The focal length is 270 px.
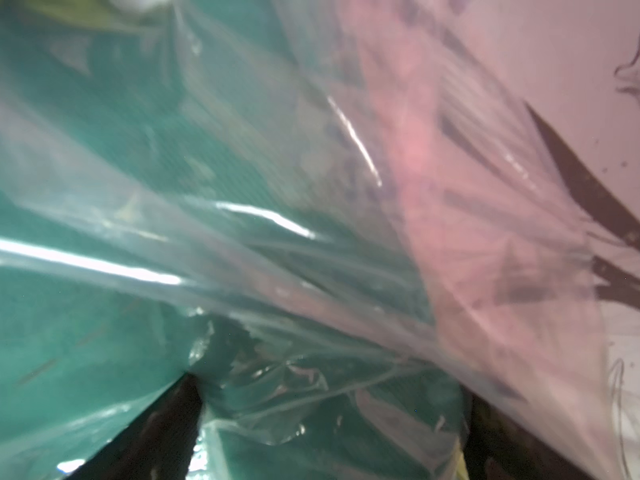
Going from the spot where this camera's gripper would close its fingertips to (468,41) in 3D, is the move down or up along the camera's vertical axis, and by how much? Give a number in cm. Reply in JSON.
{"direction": "up", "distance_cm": 12.0}

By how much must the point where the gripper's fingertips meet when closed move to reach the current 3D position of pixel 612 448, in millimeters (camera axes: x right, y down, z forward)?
(114, 28, 10)

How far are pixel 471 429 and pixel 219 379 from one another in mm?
83

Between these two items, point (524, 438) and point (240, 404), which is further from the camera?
point (240, 404)

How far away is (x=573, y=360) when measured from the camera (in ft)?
0.35

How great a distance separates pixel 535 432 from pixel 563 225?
0.08 m

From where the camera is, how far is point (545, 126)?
0.10 meters

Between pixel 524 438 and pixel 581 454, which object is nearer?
pixel 524 438

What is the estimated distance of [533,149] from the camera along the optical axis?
0.10 m

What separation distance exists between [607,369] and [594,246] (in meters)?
0.05

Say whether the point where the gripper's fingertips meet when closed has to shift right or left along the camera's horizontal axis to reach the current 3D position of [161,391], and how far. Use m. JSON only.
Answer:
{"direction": "left", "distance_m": 0.057}

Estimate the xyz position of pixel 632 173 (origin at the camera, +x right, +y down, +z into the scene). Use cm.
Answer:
(11.6, -2.3, 9.7)

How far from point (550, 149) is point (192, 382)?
5.99 inches

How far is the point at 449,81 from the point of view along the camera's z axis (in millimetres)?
104

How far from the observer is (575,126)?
0.10 meters

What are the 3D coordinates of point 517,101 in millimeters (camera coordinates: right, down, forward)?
(76, -49, 101)

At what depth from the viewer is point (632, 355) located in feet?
0.34

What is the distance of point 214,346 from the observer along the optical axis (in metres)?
0.09

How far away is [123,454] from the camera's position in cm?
6.4

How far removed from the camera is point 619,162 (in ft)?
0.32

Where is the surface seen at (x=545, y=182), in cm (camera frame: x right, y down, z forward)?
(8.7, -2.1, 10.2)

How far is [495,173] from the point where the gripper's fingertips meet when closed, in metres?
0.10

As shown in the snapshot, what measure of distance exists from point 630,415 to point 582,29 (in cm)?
13.8

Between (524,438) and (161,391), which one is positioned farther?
(161,391)
